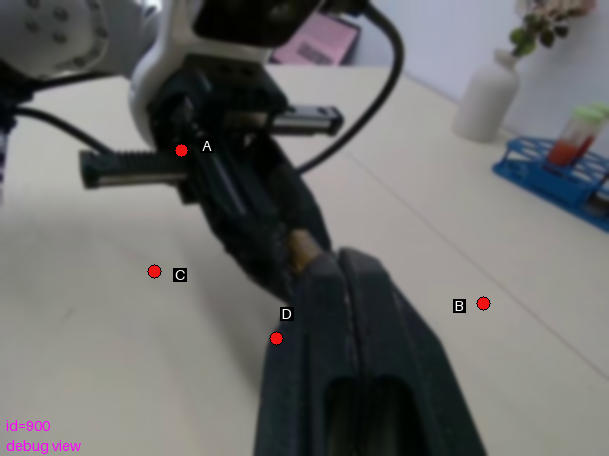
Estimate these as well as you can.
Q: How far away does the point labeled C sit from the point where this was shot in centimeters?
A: 28.2cm
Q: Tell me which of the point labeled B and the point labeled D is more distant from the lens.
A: the point labeled B
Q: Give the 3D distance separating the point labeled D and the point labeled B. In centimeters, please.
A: 29.9cm
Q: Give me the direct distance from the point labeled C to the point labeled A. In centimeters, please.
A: 15.4cm
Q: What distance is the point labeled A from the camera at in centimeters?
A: 15.6cm
